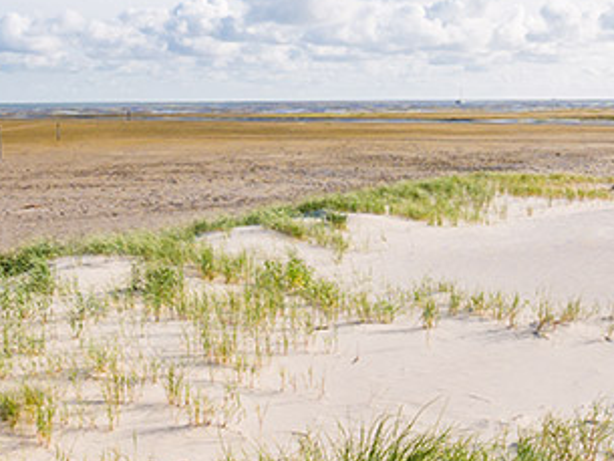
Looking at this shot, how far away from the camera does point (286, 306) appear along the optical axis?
29.7ft

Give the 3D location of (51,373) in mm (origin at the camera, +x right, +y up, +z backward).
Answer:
(-1803, -1013, -6608)

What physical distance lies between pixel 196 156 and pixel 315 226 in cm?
2582

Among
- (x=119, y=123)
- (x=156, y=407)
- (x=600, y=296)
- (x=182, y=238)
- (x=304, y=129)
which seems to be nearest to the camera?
(x=156, y=407)

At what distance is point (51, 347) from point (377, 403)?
292 cm

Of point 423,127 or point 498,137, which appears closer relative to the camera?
point 498,137

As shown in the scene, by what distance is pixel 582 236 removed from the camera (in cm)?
1300

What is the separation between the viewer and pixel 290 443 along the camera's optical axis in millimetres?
5451

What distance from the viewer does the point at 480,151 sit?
40.9 m

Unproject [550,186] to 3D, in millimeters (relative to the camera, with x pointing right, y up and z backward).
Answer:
(6146, 1115, -22081)

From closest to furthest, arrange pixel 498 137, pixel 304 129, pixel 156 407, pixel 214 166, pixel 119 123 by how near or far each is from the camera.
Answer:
pixel 156 407 → pixel 214 166 → pixel 498 137 → pixel 304 129 → pixel 119 123

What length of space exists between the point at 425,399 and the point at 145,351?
2.42m

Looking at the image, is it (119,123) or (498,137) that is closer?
(498,137)

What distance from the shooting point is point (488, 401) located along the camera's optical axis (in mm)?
6397

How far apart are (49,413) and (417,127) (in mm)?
63482

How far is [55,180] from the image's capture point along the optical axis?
29879mm

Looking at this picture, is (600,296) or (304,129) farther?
(304,129)

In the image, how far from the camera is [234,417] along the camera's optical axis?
19.3ft

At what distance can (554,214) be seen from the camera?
55.5 feet

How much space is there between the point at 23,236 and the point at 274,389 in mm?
13048

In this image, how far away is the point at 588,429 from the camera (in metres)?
5.42

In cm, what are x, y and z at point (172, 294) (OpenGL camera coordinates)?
(-133, -64, -916)

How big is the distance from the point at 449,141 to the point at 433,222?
33.9 m
